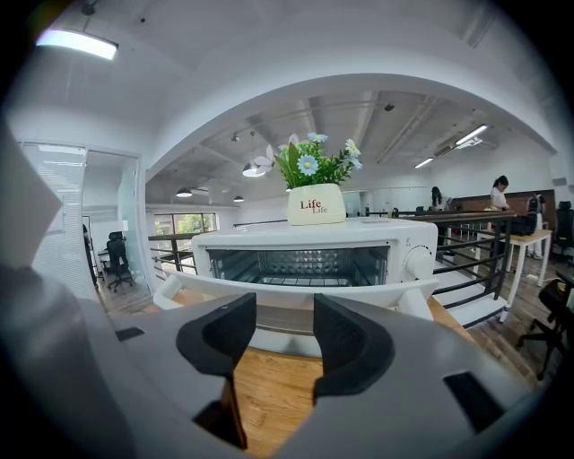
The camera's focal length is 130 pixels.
In the real scene, pixel x=247, y=167 and pixel x=286, y=273 are separated by 306.1 cm, point to point.
In the real scene, pixel x=277, y=278 and pixel x=320, y=281 are separated by 15.0 cm, point to point.
In the real scene, pixel x=192, y=140 and pixel x=221, y=307 are separated by 234.5 cm, point to point.
The camera is separated from pixel x=221, y=307 by 6.6 cm.
The camera is separated from pixel x=277, y=278 by 46.4 cm.
Judging by eye, pixel x=320, y=281 is 41.9 cm from the camera.
